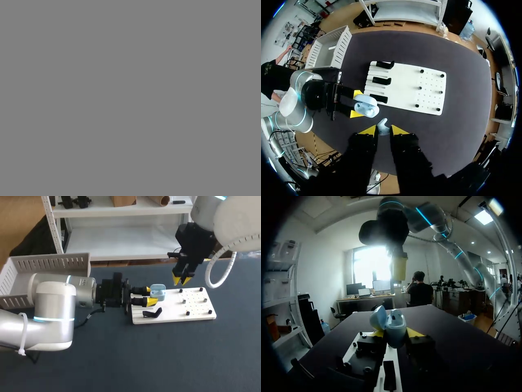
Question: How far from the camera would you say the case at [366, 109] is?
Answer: 6.4 inches

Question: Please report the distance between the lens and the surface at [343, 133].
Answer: 13.5 inches

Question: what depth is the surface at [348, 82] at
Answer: 13.8 inches

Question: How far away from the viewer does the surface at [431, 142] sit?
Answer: 10.3 inches

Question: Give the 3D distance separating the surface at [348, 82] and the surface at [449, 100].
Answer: 16.4 inches

